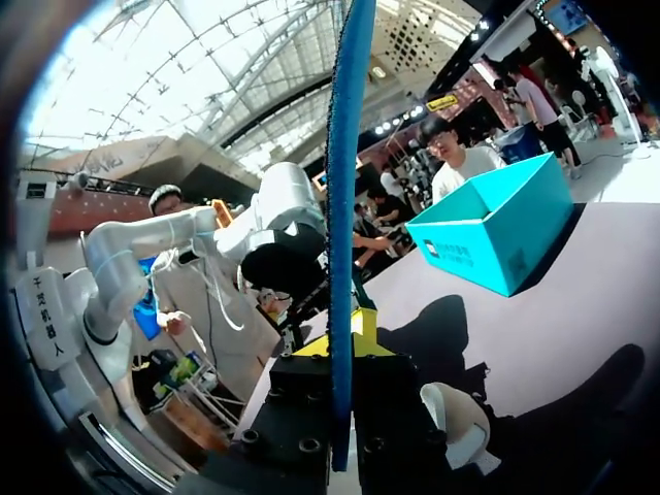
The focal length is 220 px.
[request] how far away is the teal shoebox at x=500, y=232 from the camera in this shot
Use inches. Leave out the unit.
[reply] 10.2
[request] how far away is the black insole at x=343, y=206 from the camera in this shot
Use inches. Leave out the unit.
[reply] 2.2
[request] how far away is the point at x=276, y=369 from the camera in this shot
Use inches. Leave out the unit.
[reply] 2.7
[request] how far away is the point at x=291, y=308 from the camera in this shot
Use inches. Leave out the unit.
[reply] 10.3
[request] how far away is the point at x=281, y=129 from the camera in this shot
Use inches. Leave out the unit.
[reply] 216.1
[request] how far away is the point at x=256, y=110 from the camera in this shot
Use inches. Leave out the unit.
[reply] 176.3
